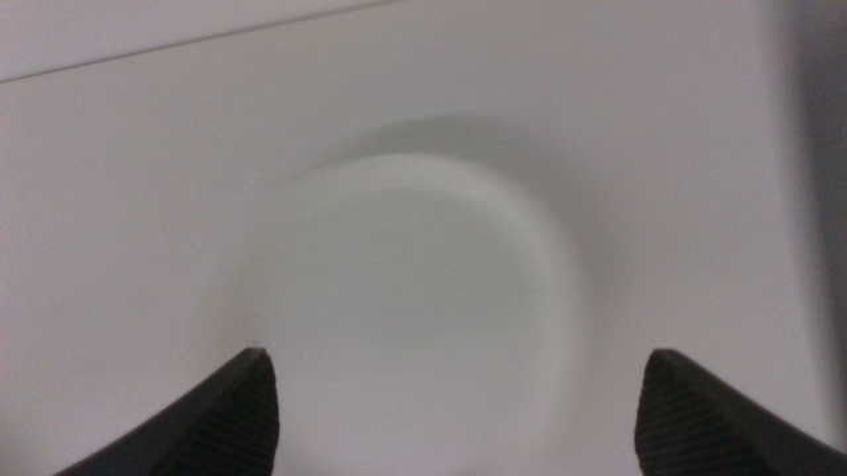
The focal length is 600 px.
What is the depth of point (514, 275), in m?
0.30
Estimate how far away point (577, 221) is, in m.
0.30
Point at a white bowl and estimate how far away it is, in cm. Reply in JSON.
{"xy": [412, 304], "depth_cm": 30.6}
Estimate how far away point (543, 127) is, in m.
0.31
